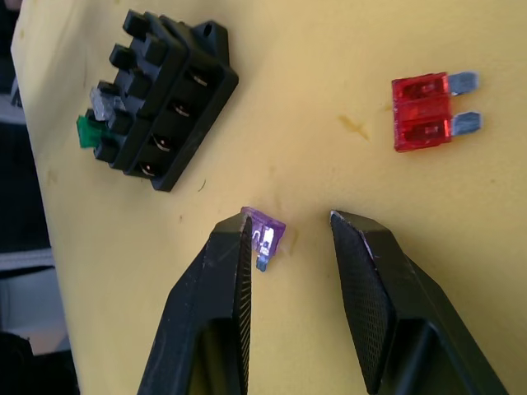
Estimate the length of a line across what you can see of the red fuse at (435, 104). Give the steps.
True span ≈ 1.7 cm
Endpoints: (433, 74), (438, 144)
Span in pixels = √((438 - 433)² + (144 - 74)²) = 70 px
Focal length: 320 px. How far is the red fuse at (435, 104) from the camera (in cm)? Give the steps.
Depth = focal length × true span / span in pixels = 320 × 1.7 / 70 = 7.8 cm
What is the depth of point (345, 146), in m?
0.094
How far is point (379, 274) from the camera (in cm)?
6.6
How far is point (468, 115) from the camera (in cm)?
7.2
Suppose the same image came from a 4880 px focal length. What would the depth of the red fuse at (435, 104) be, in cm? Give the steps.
Depth = focal length × true span / span in pixels = 4880 × 1.7 / 70 = 118.5 cm
